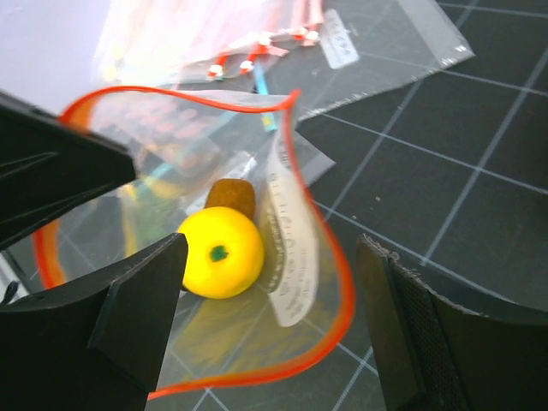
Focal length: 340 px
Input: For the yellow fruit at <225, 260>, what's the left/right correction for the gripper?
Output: Maybe 40mm to the left.
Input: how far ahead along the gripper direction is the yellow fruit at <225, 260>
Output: 66mm ahead.
